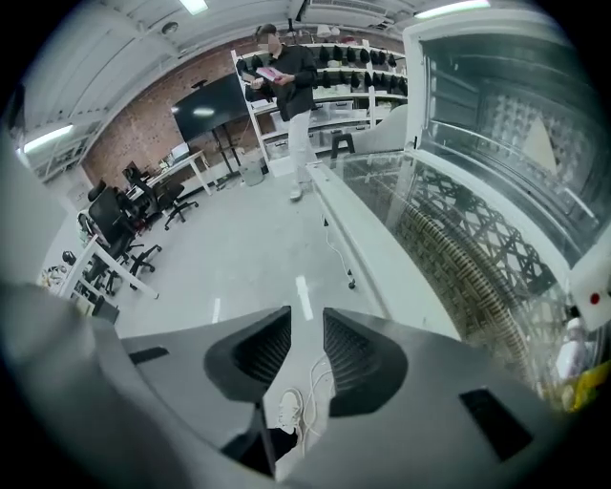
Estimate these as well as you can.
What's the range from the camera to point x=332, y=270?
Answer: Somewhere near 2.9 feet.
Roughly how far is point x=200, y=242 from point x=217, y=164 in the actual scene?
Answer: I'd say 6.5 feet.
Give me the range from the camera to point x=208, y=288.
Answer: It's 3.1 feet away.
State how much farther from the camera point x=217, y=164 is than point x=200, y=242.
Answer: 3.5 feet, approximately.
Does point x=286, y=156 sit beyond the 3.6 feet mark from the camera? True or false?
Answer: true
Point x=221, y=223 from point x=332, y=270, distance?
Answer: Roughly 4.5 feet in a straight line.
In the actual world, point x=302, y=112 is how far from point x=208, y=288?
Answer: My estimate is 5.4 feet.
Range to point x=302, y=112?
Answer: It's 3.3 feet away.
